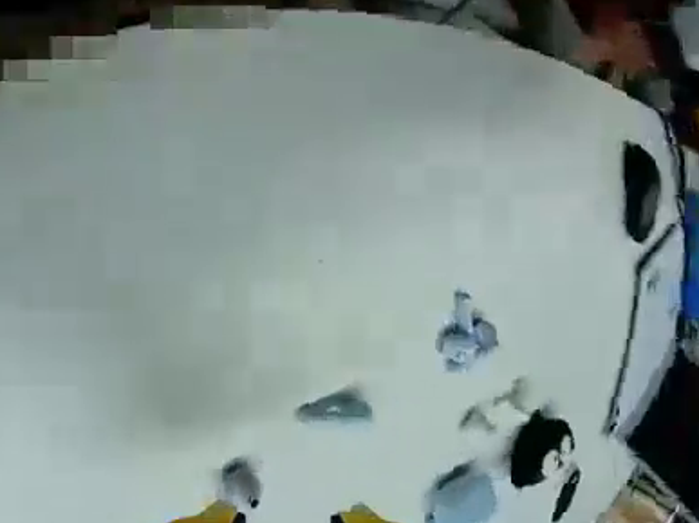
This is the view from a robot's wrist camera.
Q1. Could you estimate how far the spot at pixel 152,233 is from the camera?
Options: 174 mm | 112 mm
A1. 112 mm

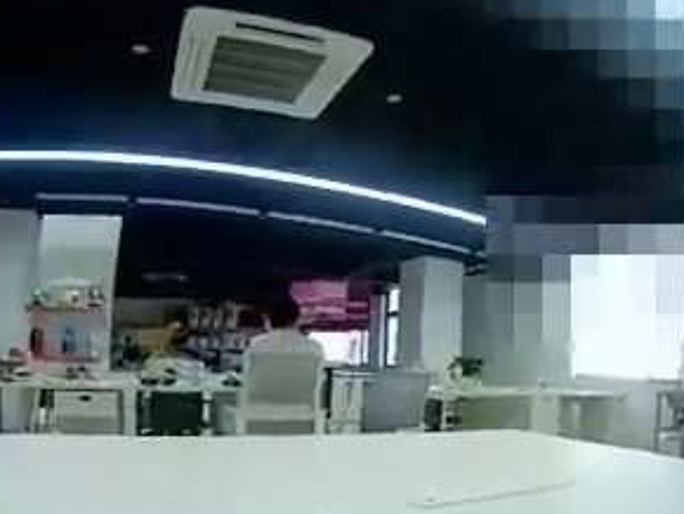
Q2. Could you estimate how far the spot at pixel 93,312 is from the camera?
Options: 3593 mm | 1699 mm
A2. 3593 mm

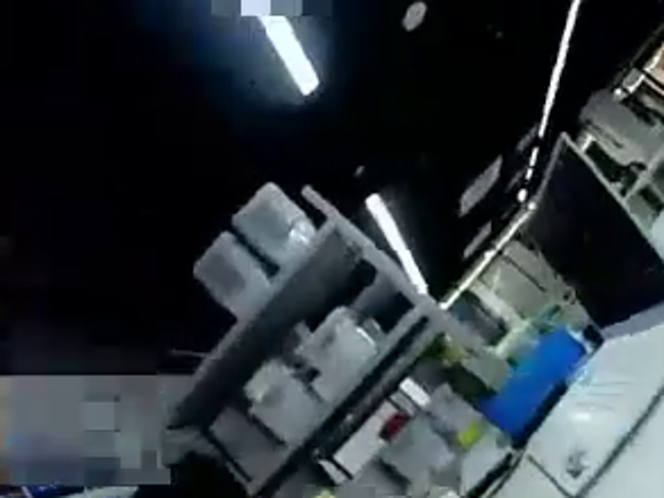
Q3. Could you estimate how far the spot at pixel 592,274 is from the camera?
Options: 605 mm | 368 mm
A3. 605 mm

